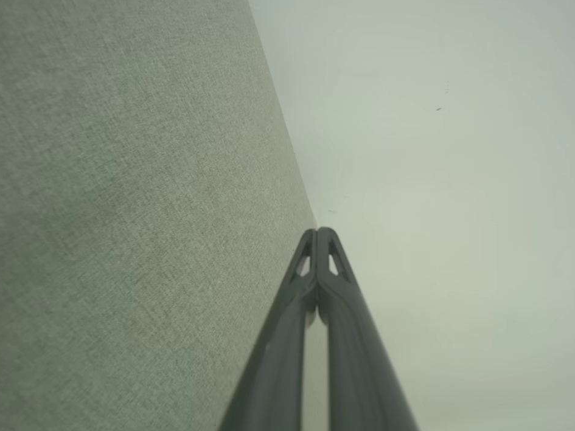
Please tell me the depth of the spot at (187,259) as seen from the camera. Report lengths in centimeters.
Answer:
about 19.6 cm
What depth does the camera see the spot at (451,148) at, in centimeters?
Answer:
about 56.7 cm
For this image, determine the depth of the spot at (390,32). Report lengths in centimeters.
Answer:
about 50.2 cm
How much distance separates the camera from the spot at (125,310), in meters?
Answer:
about 0.153 m
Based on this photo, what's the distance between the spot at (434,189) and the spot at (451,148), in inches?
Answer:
about 3.6 in
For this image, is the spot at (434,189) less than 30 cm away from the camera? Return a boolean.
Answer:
false
